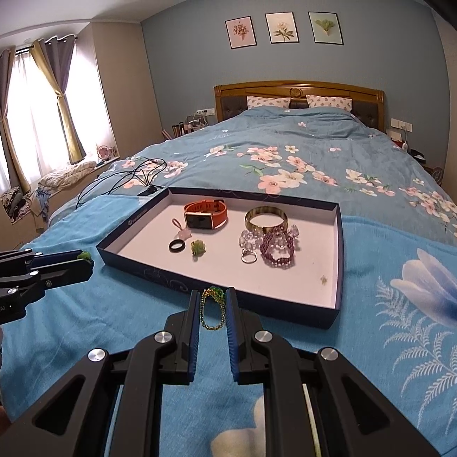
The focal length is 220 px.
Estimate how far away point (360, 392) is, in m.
0.045
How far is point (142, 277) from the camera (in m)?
0.253
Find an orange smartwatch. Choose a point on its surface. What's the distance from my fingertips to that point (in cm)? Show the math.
Where the fingertips would meet: at (212, 303), depth ~ 12.9 cm
Orange smartwatch: at (208, 214), depth ~ 30.0 cm
Forward = object depth - fingertip depth = 30.0 - 12.9 = 17.1 cm
Right of the fingertips ~ -0.4 cm
Down from the fingertips ~ -7.6 cm
Total distance = sqrt(forward**2 + right**2 + down**2) = sqrt(17.1**2 + (-0.4)**2 + (-7.6)**2) = 18.7 cm
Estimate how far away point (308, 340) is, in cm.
16.1
